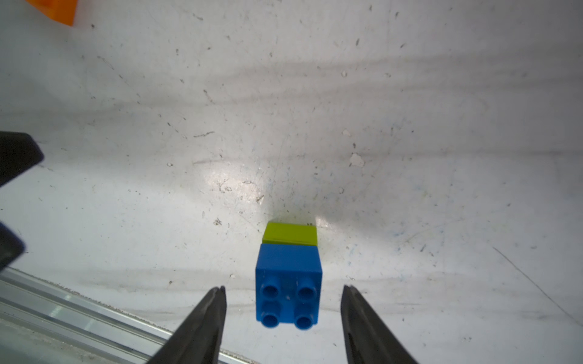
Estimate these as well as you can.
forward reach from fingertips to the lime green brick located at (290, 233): 0.034 m
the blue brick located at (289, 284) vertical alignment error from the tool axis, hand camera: 0.005 m up
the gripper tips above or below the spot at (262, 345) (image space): above
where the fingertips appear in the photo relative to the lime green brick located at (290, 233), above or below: below
